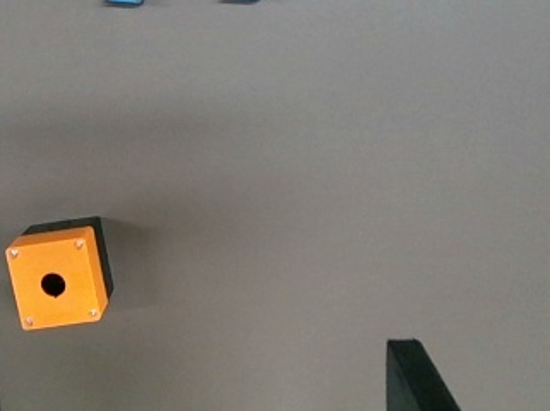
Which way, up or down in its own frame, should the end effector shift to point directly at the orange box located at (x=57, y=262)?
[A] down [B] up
[A] down
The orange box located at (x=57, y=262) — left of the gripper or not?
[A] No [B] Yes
[B] Yes
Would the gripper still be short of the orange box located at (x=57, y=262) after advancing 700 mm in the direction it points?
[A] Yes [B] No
[B] No
